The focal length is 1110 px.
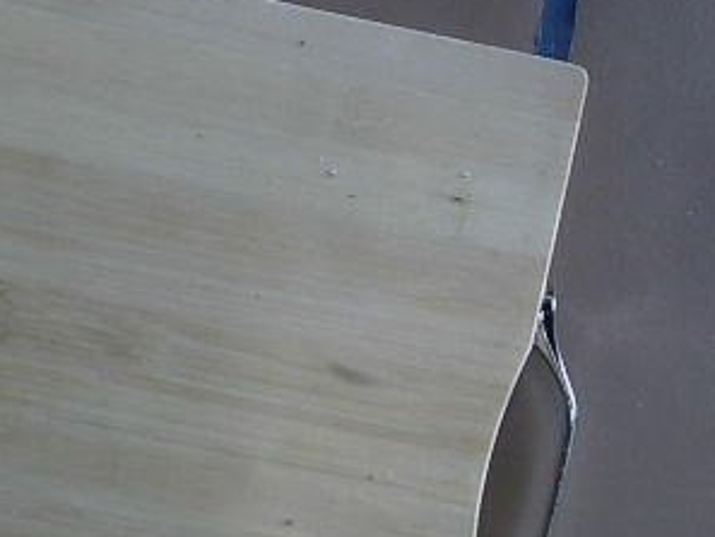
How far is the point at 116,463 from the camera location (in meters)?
0.33

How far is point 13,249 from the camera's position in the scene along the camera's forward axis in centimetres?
33.1

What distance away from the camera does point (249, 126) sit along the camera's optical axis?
328 millimetres

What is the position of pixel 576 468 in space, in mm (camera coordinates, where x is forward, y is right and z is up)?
(337, 68, -62)

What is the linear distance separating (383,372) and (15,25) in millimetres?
145

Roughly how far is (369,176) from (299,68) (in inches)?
1.45

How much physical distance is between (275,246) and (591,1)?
119 millimetres

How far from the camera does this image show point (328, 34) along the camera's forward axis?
32.8cm

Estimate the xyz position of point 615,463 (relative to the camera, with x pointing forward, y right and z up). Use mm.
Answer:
(337, 80, -60)

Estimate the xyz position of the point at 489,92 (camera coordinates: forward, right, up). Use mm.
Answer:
(326, 38, 51)

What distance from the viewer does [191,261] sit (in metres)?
0.33

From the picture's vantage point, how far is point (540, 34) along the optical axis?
33.6 centimetres

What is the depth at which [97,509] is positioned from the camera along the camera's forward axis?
33.1 cm

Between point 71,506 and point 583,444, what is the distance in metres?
0.16

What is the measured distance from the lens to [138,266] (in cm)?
33.0

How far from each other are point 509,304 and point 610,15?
0.09 m

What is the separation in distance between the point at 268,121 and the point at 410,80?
4.3cm

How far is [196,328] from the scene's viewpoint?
0.33 meters
